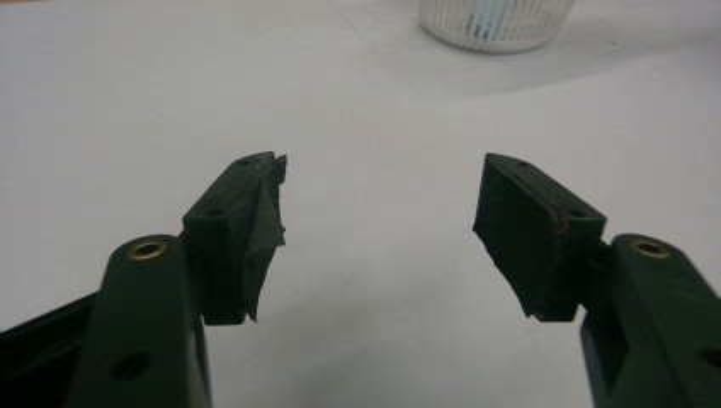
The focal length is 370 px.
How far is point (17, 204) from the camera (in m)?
0.164
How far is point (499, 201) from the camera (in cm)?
9.9
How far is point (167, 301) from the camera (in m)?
0.061
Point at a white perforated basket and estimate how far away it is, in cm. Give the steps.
Location: (492, 26)
Edge pixels: (424, 26), (560, 26)
Size in pixels = 560 - 424 = 136 px
Real size ~ 10.9 cm
Distance = focal length * real size / size in pixels = 370 * 10.9 / 136 = 29.7 cm
